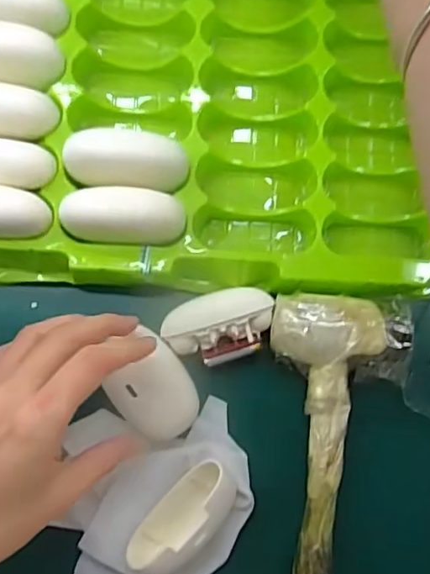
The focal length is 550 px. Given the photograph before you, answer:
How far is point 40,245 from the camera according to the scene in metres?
0.31

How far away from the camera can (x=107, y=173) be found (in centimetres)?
31.2

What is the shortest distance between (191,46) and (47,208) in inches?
5.18

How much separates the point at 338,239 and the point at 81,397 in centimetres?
18.8

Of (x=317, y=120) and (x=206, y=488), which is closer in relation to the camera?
(x=206, y=488)

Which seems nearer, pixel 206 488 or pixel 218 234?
pixel 206 488

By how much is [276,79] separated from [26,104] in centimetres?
15.1

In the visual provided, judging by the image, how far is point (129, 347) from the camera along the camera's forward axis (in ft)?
0.86

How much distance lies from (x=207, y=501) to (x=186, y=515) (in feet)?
0.05

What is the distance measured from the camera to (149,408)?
11.69 inches

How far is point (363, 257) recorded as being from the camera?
34.0cm

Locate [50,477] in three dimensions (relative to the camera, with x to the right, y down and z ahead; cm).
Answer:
(-7.3, 8.5, 24.0)

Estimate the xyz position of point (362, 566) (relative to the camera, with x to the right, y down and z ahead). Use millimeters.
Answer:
(96, 183, 346)

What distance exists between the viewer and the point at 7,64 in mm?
326

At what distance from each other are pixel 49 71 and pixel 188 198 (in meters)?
0.11

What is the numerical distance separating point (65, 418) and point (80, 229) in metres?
0.12

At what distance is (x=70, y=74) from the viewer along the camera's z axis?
0.34m

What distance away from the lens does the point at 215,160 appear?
0.33m

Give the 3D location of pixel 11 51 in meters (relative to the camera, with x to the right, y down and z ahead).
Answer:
(-0.116, -0.133, 0.324)

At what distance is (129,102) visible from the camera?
36.4 centimetres

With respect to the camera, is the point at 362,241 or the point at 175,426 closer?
the point at 175,426
